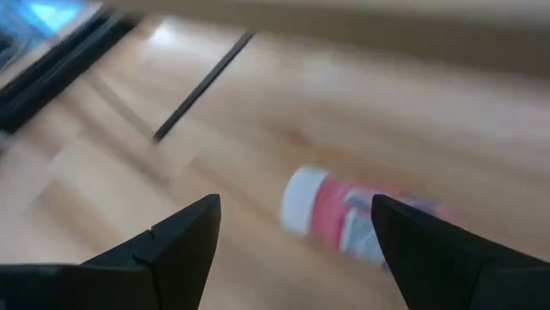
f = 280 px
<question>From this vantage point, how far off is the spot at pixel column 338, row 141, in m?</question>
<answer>0.208 meters</answer>
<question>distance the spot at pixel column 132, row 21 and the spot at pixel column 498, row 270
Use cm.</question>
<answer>48.6 centimeters</answer>
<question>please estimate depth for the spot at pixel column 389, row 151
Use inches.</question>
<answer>7.5 inches</answer>
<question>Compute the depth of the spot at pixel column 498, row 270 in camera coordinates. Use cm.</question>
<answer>5.5 centimeters</answer>
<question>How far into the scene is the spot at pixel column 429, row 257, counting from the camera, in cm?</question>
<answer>7.4 centimeters</answer>
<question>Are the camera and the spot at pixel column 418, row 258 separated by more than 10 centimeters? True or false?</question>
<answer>false</answer>
